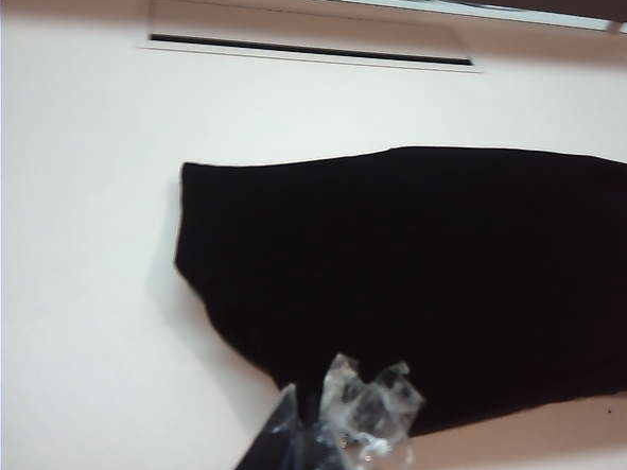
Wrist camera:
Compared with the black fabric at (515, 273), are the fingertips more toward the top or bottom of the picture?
bottom

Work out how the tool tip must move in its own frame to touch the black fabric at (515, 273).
right by 126mm, down by 122mm, forward by 220mm

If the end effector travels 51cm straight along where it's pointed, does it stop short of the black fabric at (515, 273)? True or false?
false

